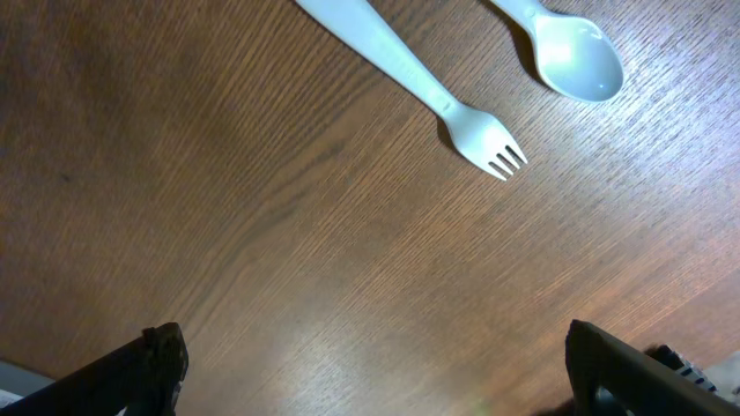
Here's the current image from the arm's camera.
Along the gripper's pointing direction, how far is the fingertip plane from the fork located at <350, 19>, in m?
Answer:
0.126 meters
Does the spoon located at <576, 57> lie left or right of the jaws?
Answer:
Right
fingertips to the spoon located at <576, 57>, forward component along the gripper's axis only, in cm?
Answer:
12.8 centimeters
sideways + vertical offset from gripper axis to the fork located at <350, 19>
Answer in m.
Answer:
Left 0.008 meters / up 0.079 meters
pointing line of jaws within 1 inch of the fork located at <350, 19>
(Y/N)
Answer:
N
